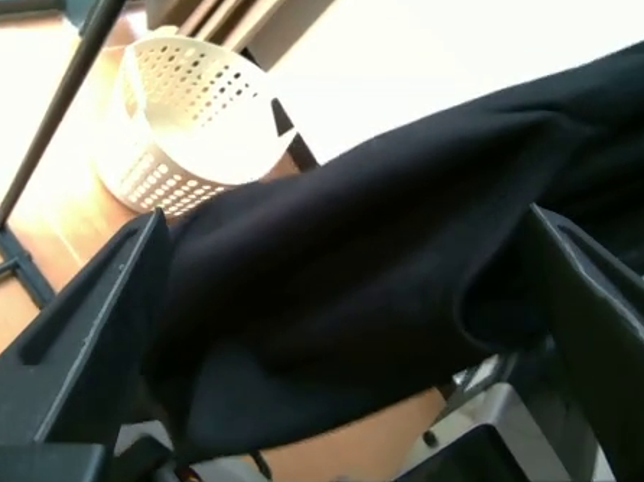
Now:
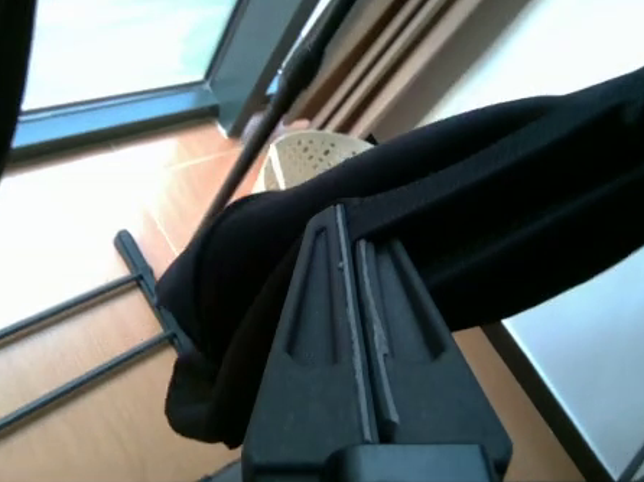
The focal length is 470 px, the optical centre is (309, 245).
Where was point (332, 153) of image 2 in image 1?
[203, 65]
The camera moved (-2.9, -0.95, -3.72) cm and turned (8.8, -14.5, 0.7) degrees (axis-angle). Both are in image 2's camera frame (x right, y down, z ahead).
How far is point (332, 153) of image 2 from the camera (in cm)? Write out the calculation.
Match in image 1: (203, 65)
Lens distortion: small
Without the rotation = (203, 65) rotated by (-8.8, 14.5, -0.7) degrees = (324, 148)
Shift in x = 324 − 332 = -8 px, too small to triangulate
Depth by eye ≈ 117.2 cm
